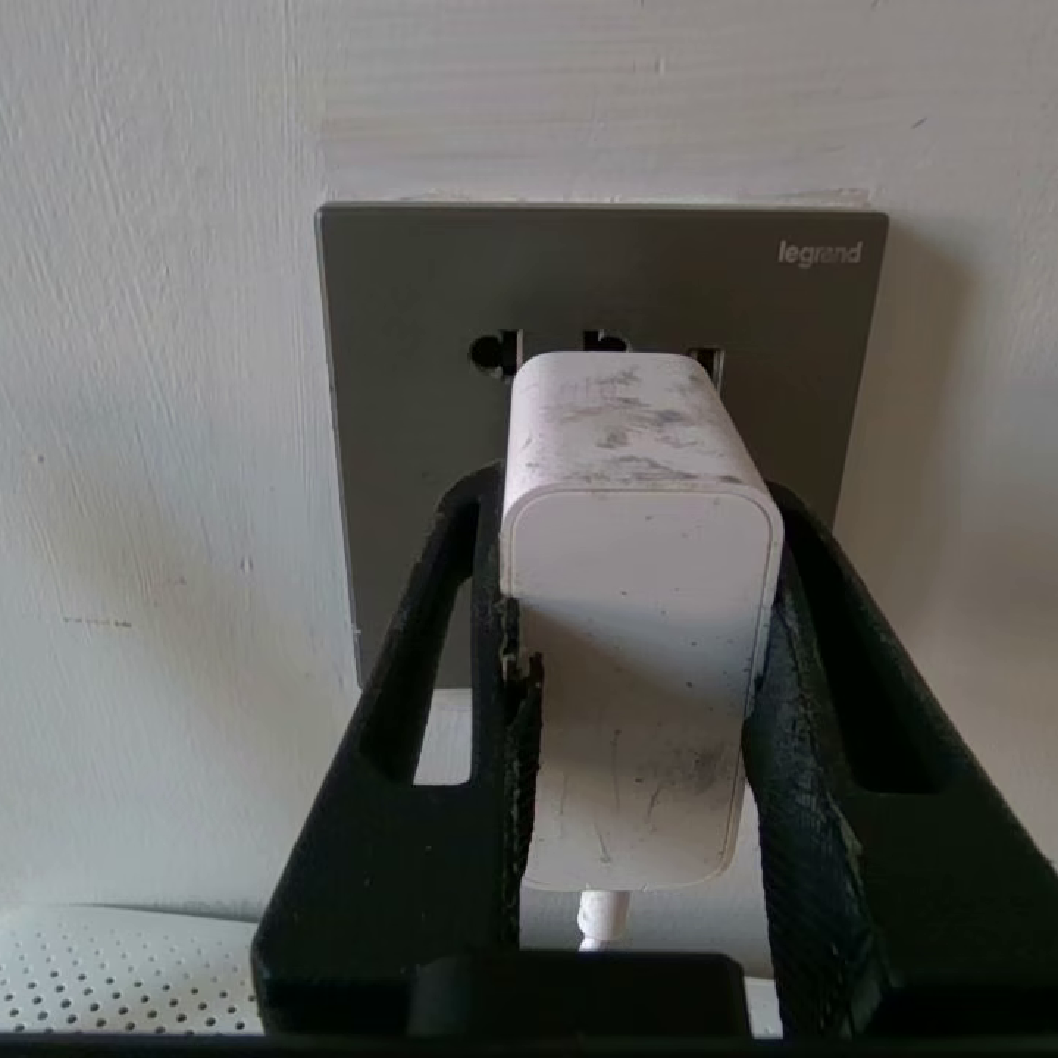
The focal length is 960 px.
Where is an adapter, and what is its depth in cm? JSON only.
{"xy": [638, 587], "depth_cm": 10.3}
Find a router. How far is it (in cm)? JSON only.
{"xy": [85, 969], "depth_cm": 20.3}
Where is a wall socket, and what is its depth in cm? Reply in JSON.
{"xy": [420, 369], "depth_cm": 16.1}
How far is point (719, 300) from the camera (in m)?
0.157
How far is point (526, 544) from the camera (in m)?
0.101
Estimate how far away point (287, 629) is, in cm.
19.1
